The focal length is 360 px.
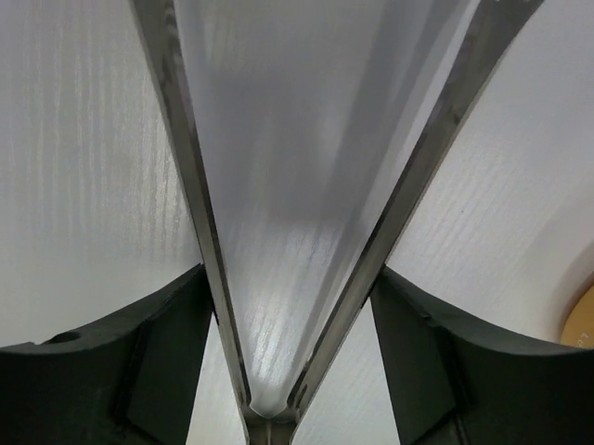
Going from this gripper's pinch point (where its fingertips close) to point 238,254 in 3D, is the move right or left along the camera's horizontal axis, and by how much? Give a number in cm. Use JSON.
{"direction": "left", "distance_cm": 2.2}

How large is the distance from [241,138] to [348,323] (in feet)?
0.320

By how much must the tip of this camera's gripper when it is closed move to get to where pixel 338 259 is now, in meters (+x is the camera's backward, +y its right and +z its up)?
(-0.002, 0.019, 0.005)

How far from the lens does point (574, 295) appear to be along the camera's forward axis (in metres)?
0.169

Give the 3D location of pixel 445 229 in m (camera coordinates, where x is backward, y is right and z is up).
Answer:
(-0.146, 0.060, -0.001)

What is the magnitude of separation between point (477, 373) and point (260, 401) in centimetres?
15.9

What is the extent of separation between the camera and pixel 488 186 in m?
0.138

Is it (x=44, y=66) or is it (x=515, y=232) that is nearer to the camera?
(x=44, y=66)

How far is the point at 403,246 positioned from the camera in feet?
0.491

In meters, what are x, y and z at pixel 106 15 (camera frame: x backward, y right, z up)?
(-0.103, -0.055, 0.061)

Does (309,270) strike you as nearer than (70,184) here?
No

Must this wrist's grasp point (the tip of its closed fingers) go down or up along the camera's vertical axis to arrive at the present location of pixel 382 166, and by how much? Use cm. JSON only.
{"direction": "up", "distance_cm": 4.1}

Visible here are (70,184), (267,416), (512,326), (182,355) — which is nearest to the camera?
(182,355)

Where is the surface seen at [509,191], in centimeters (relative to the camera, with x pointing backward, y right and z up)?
(-13.9, 8.2, 1.3)

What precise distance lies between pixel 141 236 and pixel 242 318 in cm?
5.8

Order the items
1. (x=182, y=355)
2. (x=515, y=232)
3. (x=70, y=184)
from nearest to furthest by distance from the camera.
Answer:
1. (x=182, y=355)
2. (x=70, y=184)
3. (x=515, y=232)

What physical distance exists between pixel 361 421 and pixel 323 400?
1.28 inches

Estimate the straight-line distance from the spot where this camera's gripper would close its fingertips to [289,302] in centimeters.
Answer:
2.0

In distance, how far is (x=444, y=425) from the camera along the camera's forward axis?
0.258 feet

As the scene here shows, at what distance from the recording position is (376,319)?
0.142 meters

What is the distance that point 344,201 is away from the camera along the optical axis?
138 mm

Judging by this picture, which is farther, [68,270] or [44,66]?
[68,270]

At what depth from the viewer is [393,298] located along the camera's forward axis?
0.385 feet

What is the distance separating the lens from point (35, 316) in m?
0.159

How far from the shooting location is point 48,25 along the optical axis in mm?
104

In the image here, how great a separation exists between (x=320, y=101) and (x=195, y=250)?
75mm

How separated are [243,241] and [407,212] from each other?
0.065m
